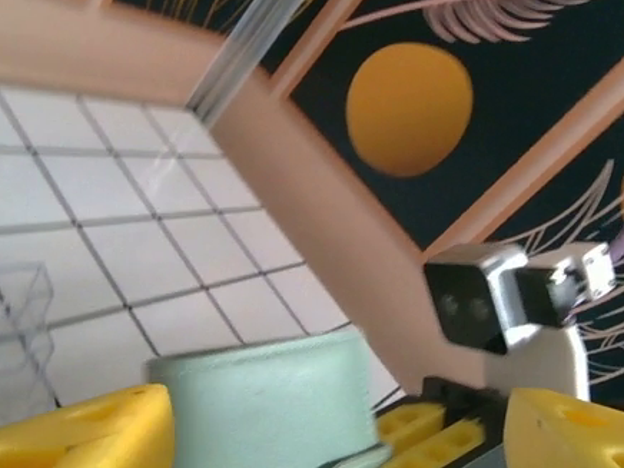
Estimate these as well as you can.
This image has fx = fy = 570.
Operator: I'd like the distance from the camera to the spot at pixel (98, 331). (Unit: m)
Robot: That's 0.482 m.
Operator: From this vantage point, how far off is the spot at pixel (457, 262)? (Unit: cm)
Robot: Estimated at 23.4 cm.
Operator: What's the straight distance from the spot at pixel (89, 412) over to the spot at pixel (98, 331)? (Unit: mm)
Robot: I'd say 429 mm.
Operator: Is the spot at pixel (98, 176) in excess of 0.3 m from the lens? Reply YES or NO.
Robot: YES.
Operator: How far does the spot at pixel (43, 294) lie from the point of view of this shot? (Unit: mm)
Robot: Estimated at 473 mm.
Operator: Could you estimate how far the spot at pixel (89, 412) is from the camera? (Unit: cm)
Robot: The spot at pixel (89, 412) sits about 8.2 cm away.
